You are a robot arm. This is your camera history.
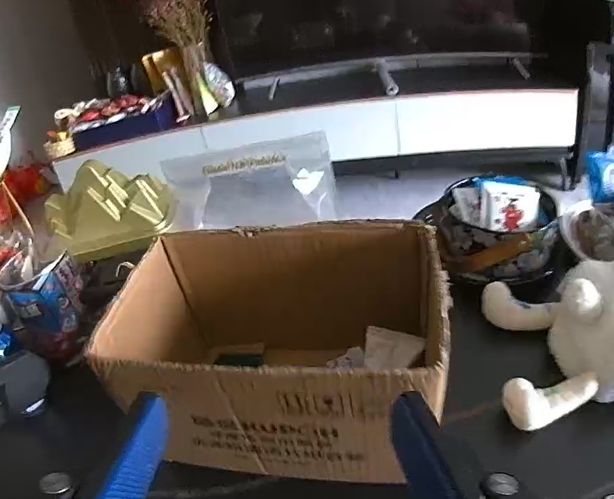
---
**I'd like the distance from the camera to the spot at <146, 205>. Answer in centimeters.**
50.2 centimetres

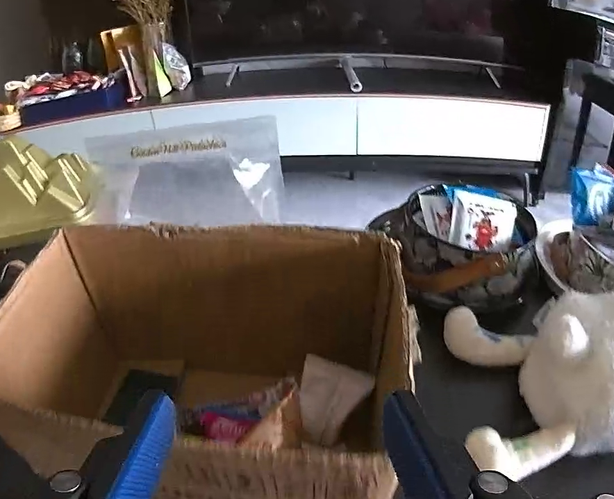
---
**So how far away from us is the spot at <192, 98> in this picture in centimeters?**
126.7 centimetres

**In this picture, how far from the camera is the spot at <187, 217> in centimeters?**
43.2 centimetres

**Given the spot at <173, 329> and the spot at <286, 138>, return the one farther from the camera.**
the spot at <286, 138>

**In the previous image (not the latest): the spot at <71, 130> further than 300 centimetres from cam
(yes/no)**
no

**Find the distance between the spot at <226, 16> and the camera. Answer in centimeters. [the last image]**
133.9 centimetres

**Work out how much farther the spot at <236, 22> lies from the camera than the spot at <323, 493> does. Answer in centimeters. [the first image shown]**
111.8 centimetres

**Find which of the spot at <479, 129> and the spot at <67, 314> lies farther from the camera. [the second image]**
the spot at <479, 129>

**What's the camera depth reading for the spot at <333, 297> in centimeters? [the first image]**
37.6 centimetres

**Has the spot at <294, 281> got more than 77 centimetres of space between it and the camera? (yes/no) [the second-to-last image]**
no

